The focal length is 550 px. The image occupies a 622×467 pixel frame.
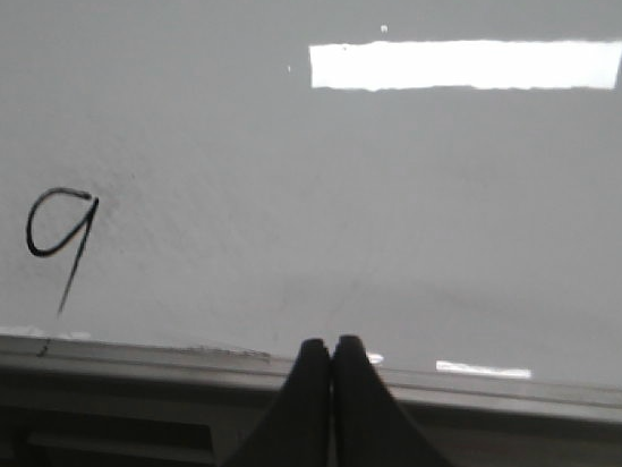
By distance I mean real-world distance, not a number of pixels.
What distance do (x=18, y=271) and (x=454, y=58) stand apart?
0.292 metres

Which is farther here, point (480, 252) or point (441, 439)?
point (441, 439)

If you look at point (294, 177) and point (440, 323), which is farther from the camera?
point (294, 177)

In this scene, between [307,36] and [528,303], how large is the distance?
202 mm

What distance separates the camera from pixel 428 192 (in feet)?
1.018

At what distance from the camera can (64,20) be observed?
0.375 meters

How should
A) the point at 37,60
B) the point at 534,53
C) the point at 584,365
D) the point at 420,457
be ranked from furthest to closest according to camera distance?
1. the point at 37,60
2. the point at 534,53
3. the point at 584,365
4. the point at 420,457

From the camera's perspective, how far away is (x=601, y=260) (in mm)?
286

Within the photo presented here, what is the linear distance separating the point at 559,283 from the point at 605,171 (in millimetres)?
66

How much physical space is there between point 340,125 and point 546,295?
0.148 metres

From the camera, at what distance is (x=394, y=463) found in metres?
0.070

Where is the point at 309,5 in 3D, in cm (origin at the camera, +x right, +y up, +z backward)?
(-0.1, 14.1, -34.3)

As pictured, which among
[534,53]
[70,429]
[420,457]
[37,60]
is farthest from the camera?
[70,429]

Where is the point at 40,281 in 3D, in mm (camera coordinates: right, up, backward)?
(-164, -29, -345)

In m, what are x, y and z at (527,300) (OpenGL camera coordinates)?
(0.114, -0.036, -0.290)

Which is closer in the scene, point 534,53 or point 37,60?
point 534,53

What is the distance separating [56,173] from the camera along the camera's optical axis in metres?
0.357

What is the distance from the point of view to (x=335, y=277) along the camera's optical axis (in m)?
0.312

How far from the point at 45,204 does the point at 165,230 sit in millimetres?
82

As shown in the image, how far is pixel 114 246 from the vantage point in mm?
340

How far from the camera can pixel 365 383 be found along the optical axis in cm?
9.2

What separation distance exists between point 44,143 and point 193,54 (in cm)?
11.0

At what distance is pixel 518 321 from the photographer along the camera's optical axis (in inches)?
11.39
